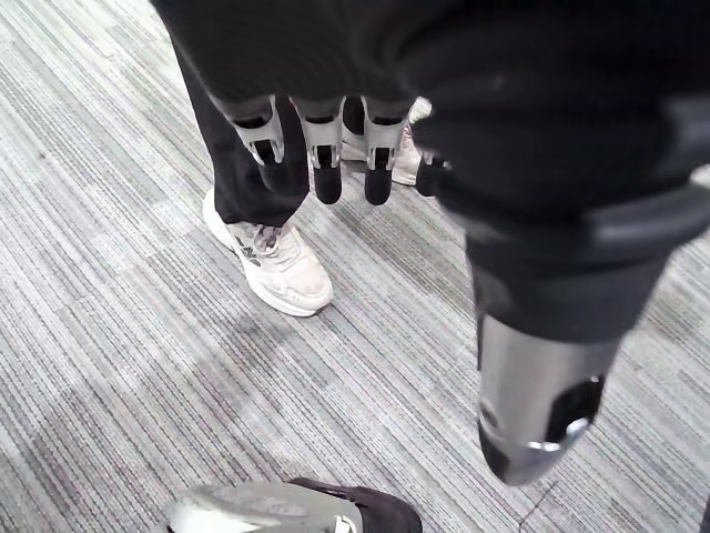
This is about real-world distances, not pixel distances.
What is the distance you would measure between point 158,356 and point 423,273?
443mm

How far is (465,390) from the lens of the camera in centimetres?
53.6

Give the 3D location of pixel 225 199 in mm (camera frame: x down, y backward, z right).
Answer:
(-98, -432, -178)

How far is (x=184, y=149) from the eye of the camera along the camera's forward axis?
0.656 m

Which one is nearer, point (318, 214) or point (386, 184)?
point (386, 184)

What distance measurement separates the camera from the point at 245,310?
527mm

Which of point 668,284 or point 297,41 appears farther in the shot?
point 668,284

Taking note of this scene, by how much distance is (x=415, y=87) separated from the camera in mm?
65

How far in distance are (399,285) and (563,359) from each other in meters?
0.529

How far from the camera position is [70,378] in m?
0.441

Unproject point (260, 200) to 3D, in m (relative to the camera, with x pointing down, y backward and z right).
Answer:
(-0.092, -0.409, -0.127)

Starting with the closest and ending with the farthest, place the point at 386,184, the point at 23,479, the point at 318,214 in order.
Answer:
the point at 386,184
the point at 23,479
the point at 318,214

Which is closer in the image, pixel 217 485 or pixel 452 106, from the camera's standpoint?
pixel 452 106

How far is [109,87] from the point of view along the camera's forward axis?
0.698 meters

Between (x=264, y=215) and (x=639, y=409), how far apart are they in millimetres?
686

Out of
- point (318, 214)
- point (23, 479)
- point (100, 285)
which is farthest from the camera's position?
point (318, 214)

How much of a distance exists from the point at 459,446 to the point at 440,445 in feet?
0.096

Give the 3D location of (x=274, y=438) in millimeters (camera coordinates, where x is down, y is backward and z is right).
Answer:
(218, -453, -121)

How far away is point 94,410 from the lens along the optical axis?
1.406 feet

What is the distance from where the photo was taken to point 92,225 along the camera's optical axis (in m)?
0.547

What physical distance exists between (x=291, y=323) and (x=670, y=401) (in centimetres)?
67.4

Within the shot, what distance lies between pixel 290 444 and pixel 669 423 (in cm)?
63.4

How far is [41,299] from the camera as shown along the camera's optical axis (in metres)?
0.481
